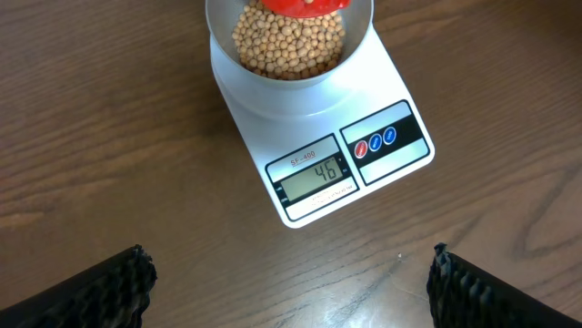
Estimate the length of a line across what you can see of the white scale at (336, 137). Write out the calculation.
Real span ≈ 15.0 cm
Edges: (242, 138), (394, 67)
Span in the image = √((394 − 242)² + (138 − 67)²) = 168 px
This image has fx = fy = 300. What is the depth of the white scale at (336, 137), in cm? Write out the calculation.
Depth = focal length × real span / span in the image = 300 × 15.0 / 168 = 26.8 cm
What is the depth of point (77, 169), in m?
0.273
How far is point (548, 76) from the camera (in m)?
0.291
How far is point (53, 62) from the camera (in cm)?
28.7
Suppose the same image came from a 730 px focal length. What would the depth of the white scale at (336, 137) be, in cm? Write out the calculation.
Depth = focal length × real span / span in the image = 730 × 15.0 / 168 = 65.2 cm
